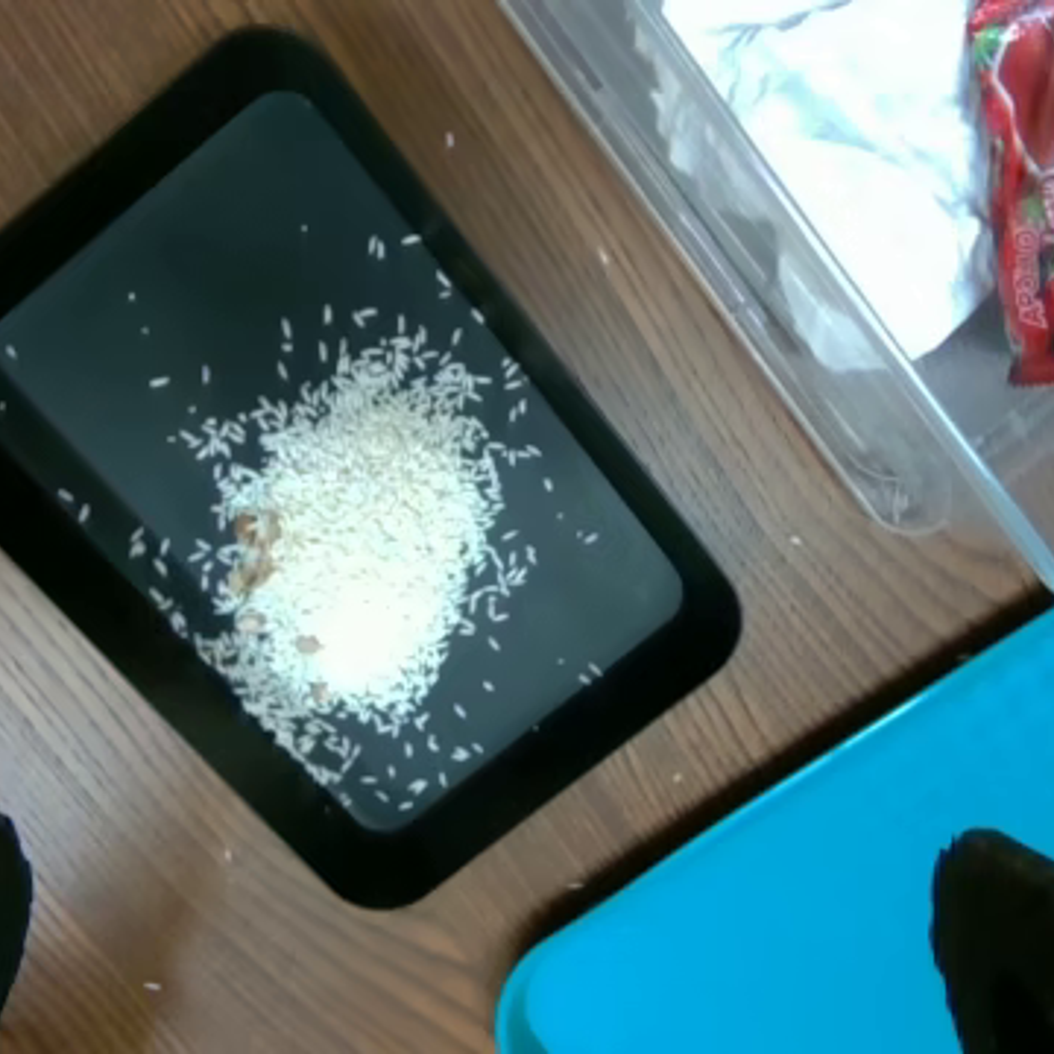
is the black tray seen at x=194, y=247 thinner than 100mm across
No
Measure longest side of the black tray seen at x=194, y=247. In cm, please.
~29.4cm
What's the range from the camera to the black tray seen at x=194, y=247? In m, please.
~0.342m
